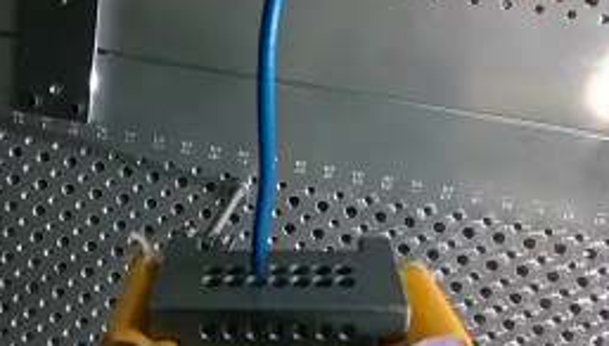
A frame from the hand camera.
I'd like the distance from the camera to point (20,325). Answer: Around 52.6 centimeters
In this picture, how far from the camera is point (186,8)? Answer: Around 46.7 centimeters
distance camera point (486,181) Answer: Around 48.1 centimeters
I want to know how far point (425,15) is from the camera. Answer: Around 46.0 centimeters
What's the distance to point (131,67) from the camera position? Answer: Around 47.8 centimeters
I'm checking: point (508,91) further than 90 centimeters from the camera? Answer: No
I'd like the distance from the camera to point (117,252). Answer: Around 51.0 centimeters
